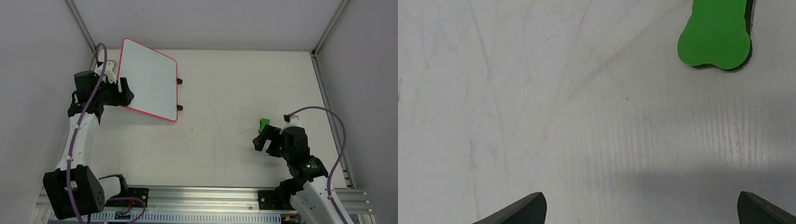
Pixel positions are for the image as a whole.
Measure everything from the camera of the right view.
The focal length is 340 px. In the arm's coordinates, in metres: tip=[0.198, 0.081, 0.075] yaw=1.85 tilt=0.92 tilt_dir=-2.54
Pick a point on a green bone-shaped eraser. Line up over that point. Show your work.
Green bone-shaped eraser: pixel (720, 6)
Spot straight below the gripper: (682, 186)
Gap right in the picture ~ 0.026 m
Gap up in the picture ~ 0.102 m
Picture right, in the arm's axes = (cos(yaw), sin(yaw)) = (cos(1.85), sin(1.85)) = (-0.276, 0.961)
Picture up, in the arm's axes = (-sin(yaw), cos(yaw)) = (-0.961, -0.276)
Move = gap right * picture right + gap up * picture up = 0.026 * (-0.276, 0.961) + 0.102 * (-0.961, -0.276) = (-0.105, -0.003) m
Goal = tip + move = (0.198, 0.081) + (-0.105, -0.003) = (0.093, 0.078) m
Length of the move = sqrt((-0.105)**2 + (-0.003)**2) = 0.105 m
Already lined up (within 0.02 m)? 0.105 >= 0.02, so no
